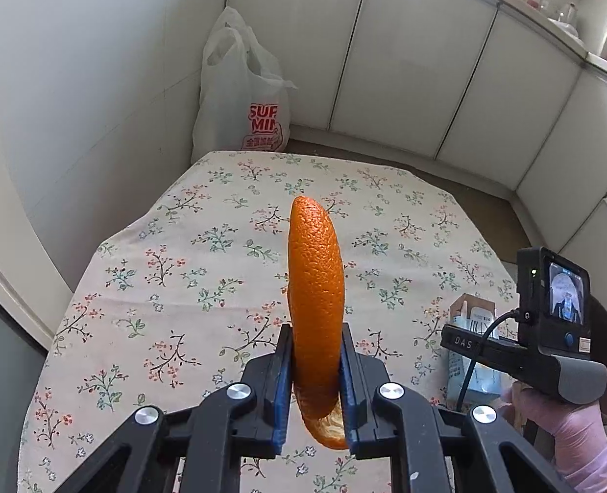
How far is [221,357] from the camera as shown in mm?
261

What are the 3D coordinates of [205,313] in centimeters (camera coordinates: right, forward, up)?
(-10.0, 28.9, -6.7)

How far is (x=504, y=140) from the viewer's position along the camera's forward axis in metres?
0.879

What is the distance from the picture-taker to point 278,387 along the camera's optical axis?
0.079m

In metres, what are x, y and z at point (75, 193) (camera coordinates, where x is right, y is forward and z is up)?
(-0.374, 0.387, 0.092)

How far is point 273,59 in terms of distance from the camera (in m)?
0.750

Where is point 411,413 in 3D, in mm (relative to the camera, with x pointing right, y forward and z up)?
(27, 65, -42)

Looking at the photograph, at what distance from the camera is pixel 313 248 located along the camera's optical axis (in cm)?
9.5

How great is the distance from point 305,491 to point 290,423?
2.56 inches

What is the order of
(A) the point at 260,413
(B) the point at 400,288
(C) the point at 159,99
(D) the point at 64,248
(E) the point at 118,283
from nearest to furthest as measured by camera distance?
(A) the point at 260,413
(E) the point at 118,283
(B) the point at 400,288
(D) the point at 64,248
(C) the point at 159,99

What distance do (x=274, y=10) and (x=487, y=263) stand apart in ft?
2.833

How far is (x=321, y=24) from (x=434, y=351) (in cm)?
88.0

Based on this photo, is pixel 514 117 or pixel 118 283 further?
pixel 514 117

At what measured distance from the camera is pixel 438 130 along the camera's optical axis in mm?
917

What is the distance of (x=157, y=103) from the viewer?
57.3 centimetres

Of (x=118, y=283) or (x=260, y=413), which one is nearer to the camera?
(x=260, y=413)

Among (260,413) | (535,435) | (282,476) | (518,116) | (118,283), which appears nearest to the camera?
(260,413)

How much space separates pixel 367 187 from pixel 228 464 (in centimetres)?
47.1

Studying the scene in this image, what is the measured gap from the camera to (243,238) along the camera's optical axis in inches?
14.43

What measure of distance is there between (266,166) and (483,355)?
1.352 ft

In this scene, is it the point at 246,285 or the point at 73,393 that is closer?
the point at 73,393

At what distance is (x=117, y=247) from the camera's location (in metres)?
0.323

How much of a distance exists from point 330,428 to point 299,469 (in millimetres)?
149
